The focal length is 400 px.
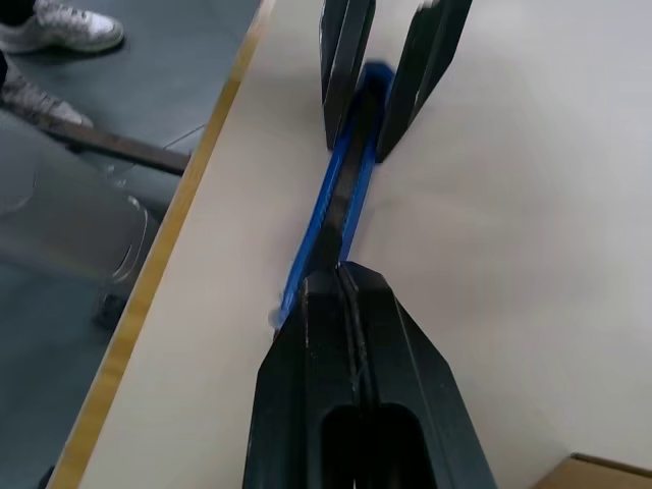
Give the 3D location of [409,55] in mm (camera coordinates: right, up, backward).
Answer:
(27, 56, -120)

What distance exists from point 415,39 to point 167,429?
0.13 meters

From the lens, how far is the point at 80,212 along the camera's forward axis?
0.29 metres

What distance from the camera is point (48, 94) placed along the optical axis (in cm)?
94.2

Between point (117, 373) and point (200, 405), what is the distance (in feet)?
0.08

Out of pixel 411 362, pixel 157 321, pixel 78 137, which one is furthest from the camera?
pixel 78 137

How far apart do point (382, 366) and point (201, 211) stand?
89 millimetres

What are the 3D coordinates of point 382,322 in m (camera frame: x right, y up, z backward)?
(0.011, -0.013, -0.068)

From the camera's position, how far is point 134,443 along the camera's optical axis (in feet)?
0.34

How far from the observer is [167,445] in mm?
106

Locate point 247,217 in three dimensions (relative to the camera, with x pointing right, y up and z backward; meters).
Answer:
(-0.024, 0.008, -0.132)

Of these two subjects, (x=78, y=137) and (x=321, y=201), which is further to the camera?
(x=78, y=137)

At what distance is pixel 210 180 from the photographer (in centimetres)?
13.4

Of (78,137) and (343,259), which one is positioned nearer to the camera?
(343,259)

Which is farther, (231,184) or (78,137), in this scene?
(78,137)

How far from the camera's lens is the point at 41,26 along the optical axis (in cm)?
91.2

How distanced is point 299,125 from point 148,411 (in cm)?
10.3

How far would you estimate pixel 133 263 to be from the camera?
13.90 inches

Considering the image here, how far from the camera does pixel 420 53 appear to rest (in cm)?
11.9

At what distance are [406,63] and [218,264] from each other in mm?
84

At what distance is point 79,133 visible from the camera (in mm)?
839

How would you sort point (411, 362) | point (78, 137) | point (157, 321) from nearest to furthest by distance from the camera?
point (411, 362) < point (157, 321) < point (78, 137)

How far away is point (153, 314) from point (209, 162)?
53mm
